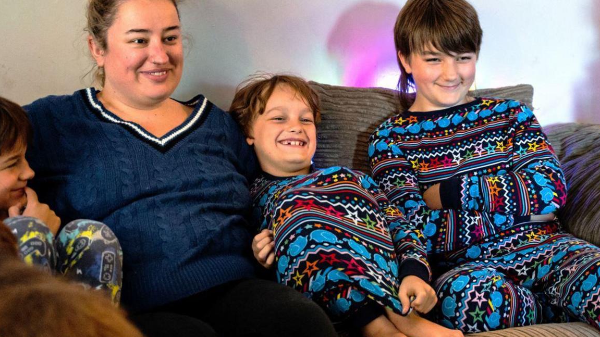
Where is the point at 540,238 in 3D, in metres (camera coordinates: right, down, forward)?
(0.57, 0.17, 1.71)

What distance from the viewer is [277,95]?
1764mm

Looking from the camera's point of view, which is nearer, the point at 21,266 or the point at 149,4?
the point at 21,266

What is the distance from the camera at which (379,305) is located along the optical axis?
1.41m

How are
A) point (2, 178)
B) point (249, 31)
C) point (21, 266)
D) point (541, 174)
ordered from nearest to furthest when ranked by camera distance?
point (21, 266) < point (2, 178) < point (541, 174) < point (249, 31)

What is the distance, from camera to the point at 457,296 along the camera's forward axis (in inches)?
59.8

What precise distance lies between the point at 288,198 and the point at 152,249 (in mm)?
292

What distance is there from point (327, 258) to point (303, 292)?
3.3 inches

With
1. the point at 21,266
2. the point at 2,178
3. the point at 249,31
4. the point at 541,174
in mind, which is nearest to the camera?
the point at 21,266

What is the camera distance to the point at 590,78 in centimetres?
247

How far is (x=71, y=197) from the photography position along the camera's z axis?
60.5 inches

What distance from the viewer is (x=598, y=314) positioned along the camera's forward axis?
145cm

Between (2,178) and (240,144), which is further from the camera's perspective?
(240,144)

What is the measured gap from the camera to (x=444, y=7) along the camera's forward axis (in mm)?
1843

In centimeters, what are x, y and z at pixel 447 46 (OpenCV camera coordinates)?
(37, -31, 181)

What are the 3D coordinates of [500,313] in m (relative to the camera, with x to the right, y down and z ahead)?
(0.41, 0.30, 1.50)

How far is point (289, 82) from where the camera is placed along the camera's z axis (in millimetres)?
1793

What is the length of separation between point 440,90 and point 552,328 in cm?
68

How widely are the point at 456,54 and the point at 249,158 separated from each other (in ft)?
1.92

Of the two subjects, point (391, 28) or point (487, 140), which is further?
point (391, 28)

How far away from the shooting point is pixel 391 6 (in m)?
2.23

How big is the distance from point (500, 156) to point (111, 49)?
3.19ft

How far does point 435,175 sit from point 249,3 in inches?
29.0
